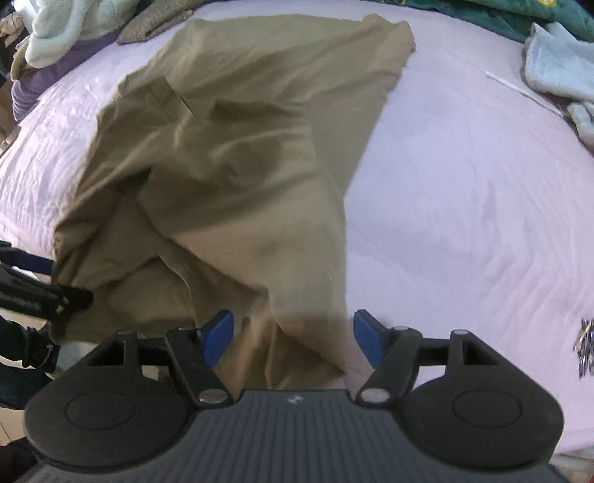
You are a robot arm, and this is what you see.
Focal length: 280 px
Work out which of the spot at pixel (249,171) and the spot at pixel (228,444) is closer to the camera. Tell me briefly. the spot at pixel (228,444)
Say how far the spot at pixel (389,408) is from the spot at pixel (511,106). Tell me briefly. Looks like 427 millimetres.
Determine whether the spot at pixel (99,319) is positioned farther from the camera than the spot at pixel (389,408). Yes.
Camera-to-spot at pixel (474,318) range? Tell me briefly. Approximately 166 millimetres.
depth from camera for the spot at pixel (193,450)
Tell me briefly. About 38 millimetres.
